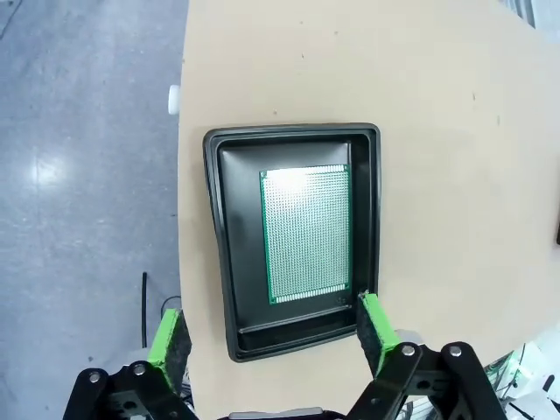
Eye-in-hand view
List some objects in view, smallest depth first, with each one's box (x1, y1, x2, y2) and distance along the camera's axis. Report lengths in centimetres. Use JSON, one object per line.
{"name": "black plastic tray", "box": [203, 123, 381, 361], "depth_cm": 24.3}
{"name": "green perforated circuit board", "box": [260, 164, 352, 304], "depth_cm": 27.2}

